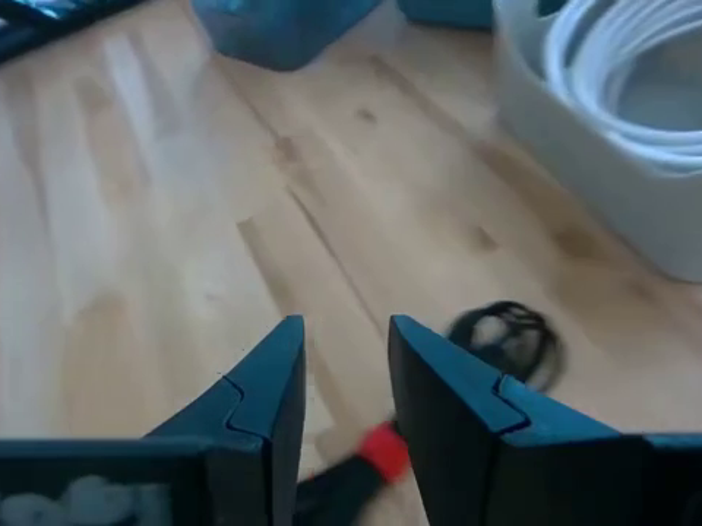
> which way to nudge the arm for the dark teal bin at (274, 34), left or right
Left.
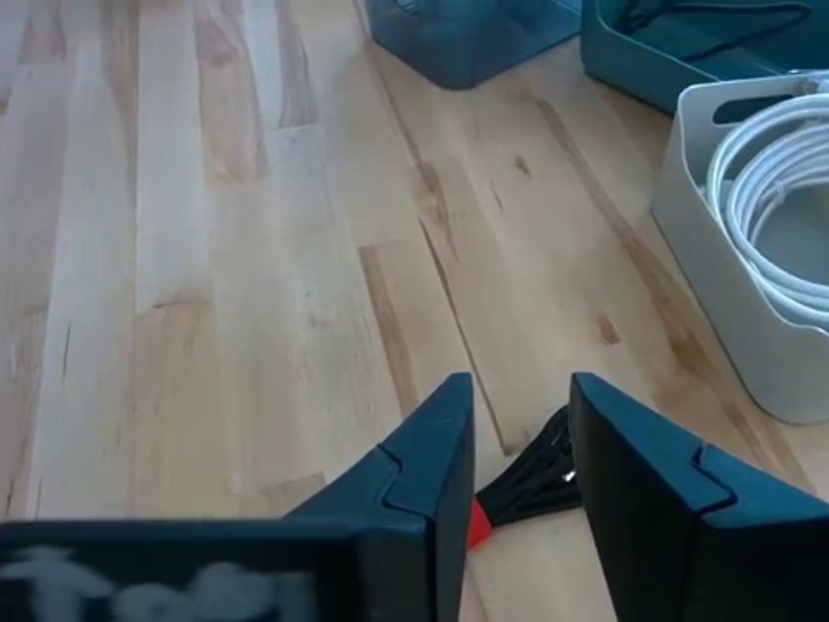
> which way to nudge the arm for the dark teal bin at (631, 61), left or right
Right.
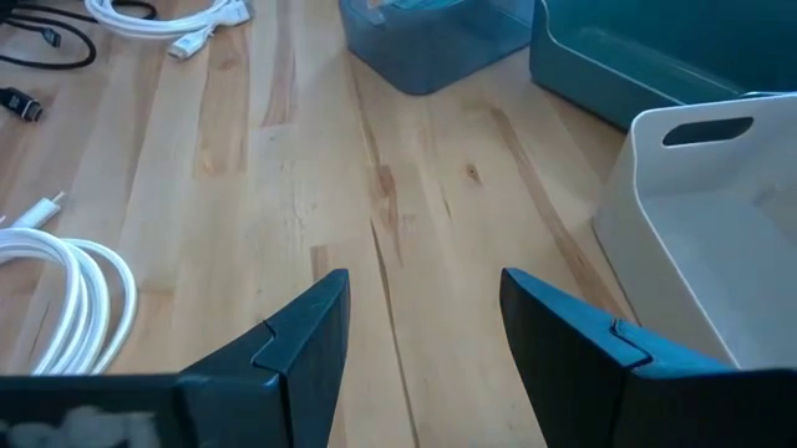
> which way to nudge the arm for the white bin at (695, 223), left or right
Right.
